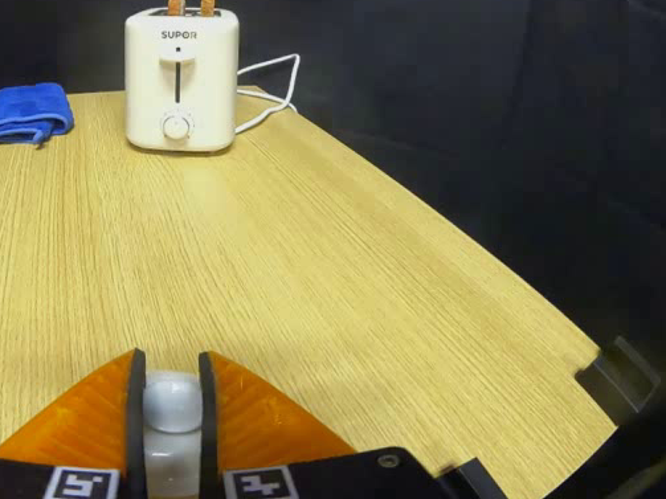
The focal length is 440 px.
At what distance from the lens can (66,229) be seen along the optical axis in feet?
0.983

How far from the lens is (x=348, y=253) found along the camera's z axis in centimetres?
36.3

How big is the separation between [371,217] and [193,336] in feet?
0.766

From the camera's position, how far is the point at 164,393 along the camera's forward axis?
124mm

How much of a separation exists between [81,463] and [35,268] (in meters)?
0.240

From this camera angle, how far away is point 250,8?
59.9 centimetres

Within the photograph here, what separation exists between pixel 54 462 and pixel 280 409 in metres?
0.065

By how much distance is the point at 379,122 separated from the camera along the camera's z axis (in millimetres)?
805

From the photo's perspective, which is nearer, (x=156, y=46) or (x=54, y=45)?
(x=156, y=46)

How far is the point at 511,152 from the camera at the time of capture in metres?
0.826

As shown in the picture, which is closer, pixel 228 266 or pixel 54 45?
pixel 228 266

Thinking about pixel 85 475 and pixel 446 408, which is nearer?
pixel 85 475

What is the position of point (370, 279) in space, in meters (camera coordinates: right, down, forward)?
(0.031, 0.028, 0.340)

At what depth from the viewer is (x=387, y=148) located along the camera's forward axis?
2.762ft

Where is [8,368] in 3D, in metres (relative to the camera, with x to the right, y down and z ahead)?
(-0.170, 0.089, 0.181)

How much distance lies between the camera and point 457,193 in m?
0.896

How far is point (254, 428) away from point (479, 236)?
3.043ft
